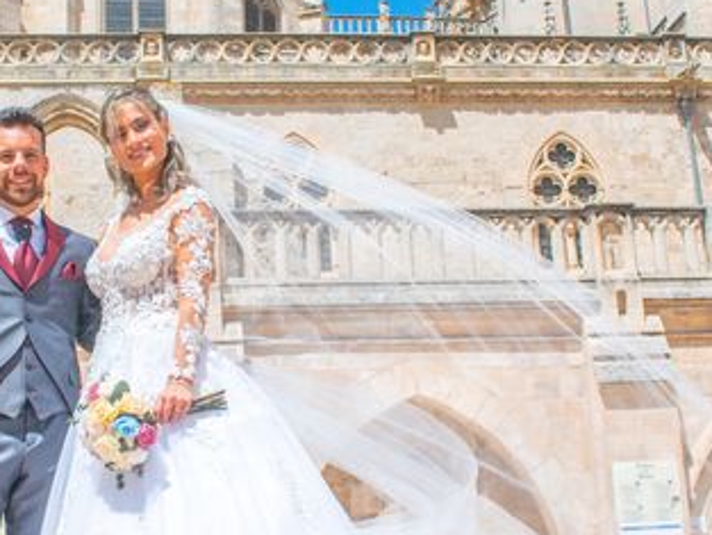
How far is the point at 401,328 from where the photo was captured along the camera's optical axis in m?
11.8

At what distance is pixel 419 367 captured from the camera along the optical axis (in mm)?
11747

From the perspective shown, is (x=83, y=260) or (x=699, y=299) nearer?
(x=83, y=260)

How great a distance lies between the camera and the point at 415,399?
11634 mm

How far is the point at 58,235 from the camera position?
14.8 feet

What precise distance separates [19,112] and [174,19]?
118ft

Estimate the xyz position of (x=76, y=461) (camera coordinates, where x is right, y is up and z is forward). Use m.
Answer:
(-0.92, -0.64, 4.09)

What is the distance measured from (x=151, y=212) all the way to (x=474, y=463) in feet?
7.63

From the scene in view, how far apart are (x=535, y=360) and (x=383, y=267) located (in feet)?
6.16

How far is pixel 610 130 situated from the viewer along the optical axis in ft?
74.8

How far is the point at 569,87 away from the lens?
895 inches

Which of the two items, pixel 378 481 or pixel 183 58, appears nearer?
pixel 378 481

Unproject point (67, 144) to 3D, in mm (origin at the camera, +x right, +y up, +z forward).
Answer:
(-5000, 2130, 21421)

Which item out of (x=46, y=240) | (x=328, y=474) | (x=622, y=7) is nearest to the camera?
(x=46, y=240)

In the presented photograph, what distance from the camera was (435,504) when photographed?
556 centimetres

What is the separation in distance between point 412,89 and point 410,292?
11910 millimetres

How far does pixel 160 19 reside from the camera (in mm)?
39205

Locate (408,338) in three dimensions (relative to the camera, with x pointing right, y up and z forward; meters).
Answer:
(0.48, -0.65, 11.72)

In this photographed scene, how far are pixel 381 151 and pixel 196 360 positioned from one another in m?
18.1

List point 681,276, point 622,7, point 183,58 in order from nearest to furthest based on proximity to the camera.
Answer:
point 681,276 → point 183,58 → point 622,7

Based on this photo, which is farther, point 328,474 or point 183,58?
point 183,58

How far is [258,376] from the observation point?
583 centimetres

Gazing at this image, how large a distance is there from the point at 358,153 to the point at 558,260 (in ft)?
33.0
